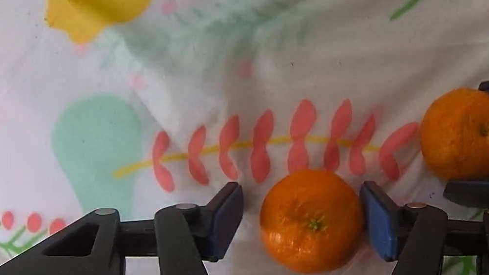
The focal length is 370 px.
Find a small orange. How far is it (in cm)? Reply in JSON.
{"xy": [312, 213], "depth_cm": 13.0}
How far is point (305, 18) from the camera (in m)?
0.184
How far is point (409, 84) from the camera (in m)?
0.176
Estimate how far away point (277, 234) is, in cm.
13.1
